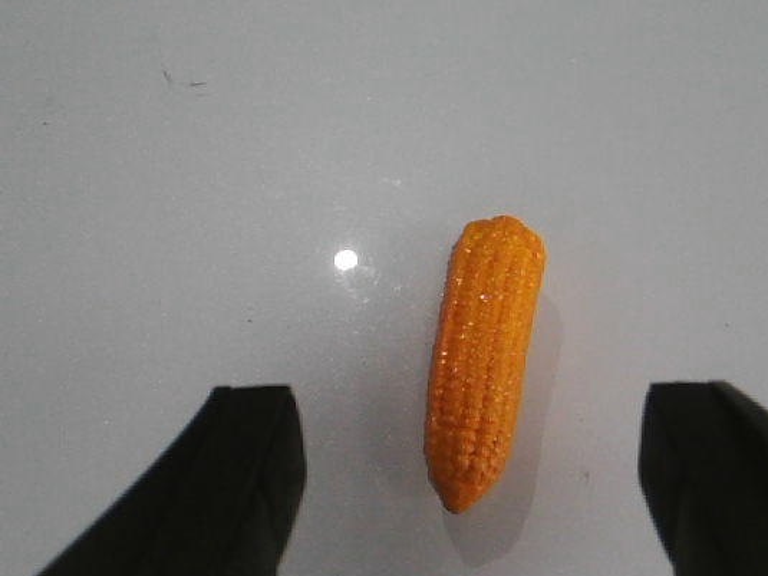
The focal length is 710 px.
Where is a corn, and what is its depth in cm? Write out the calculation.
Location: (498, 256)
Edge pixels: (453, 512), (504, 216)
Size in the image = sqrt((504 - 453)**2 + (512 - 216)**2) = 300 px
Actual size ~ 13.6 cm
Distance = focal length * actual size / size in the image = 710 * 13.6 / 300 = 32.2 cm
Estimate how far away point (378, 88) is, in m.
0.45
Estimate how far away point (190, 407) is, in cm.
33.8
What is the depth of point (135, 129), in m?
0.43
